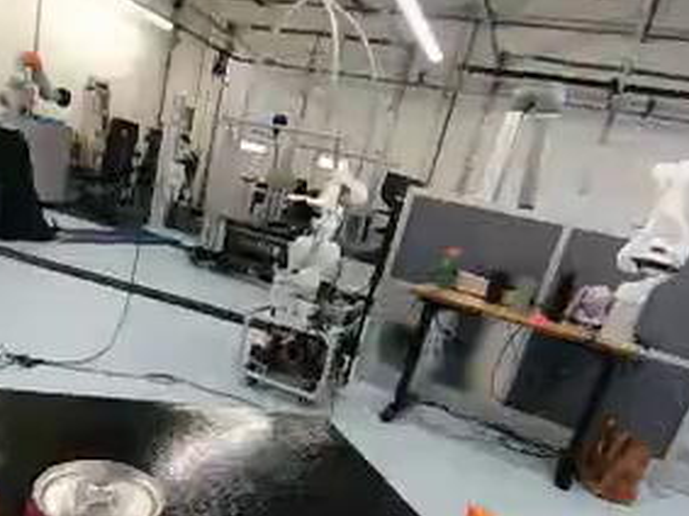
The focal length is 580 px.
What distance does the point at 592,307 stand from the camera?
10.432ft

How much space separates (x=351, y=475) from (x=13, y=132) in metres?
5.62

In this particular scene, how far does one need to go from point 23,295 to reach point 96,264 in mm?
1538

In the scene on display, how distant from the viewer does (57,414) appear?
48.5 centimetres

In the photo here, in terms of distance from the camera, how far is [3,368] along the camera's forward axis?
236.5cm

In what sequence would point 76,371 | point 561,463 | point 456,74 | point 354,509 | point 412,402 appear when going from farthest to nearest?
point 456,74 > point 412,402 > point 561,463 > point 76,371 > point 354,509

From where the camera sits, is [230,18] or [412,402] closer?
[412,402]

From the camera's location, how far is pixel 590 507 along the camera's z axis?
2.74 m

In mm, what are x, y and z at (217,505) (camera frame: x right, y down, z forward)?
(-95, 190, 420)

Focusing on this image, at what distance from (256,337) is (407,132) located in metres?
5.44

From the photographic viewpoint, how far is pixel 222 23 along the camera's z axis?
330.95 inches

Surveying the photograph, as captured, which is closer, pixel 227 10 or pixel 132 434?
pixel 132 434

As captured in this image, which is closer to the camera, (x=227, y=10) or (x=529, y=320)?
(x=529, y=320)

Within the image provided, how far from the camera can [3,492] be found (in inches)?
14.02

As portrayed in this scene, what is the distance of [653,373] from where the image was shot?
3349mm

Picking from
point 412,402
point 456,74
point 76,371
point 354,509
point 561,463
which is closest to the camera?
point 354,509

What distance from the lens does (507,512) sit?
7.949 feet

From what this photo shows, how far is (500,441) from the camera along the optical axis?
334.8cm

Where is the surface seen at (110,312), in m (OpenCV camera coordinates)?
(-1.559, 0.347, 3.758)

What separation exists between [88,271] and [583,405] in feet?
12.34

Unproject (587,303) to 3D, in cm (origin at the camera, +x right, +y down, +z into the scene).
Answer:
(119.1, 25.3, 319.6)

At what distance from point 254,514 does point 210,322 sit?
3.88m

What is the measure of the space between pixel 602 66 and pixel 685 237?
600.5cm
